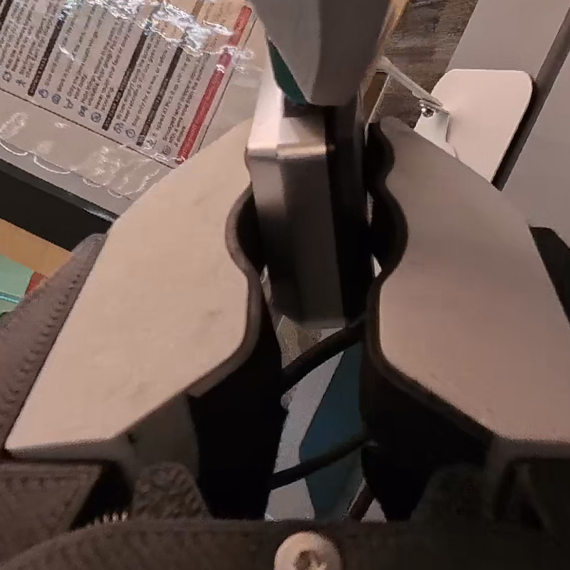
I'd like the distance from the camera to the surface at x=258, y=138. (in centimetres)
The depth is 8.7 centimetres.
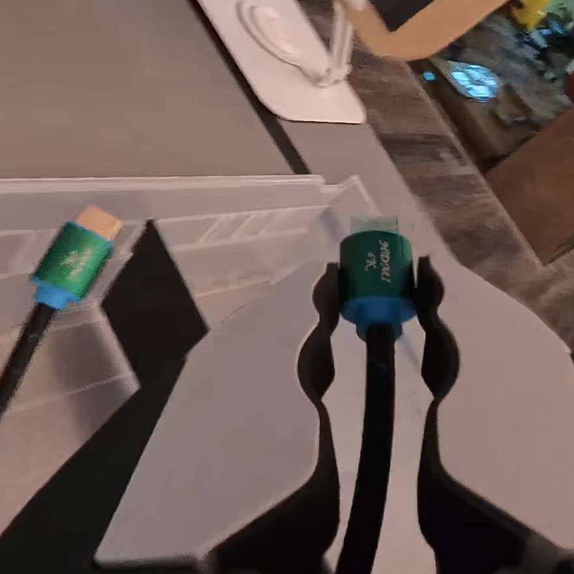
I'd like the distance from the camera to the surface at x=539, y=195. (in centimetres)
The depth is 253.5 centimetres.
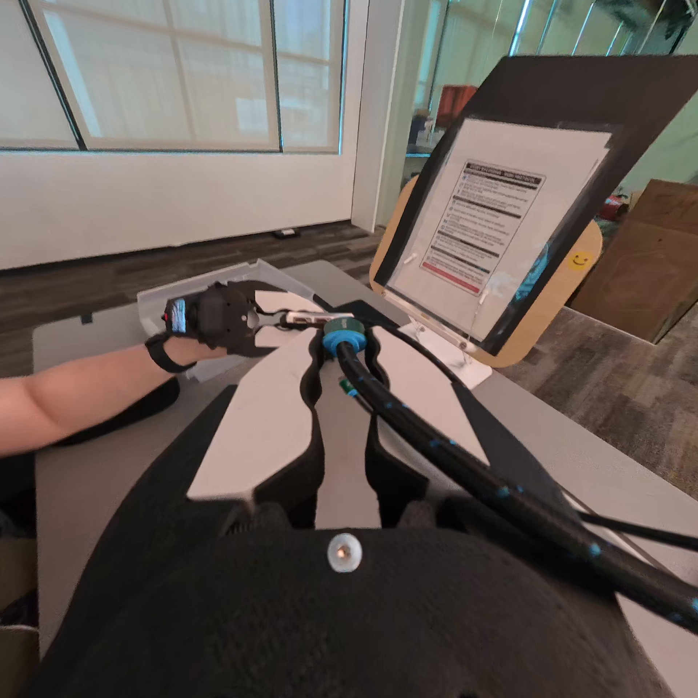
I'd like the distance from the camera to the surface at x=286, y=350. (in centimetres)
The depth is 11.0 centimetres.
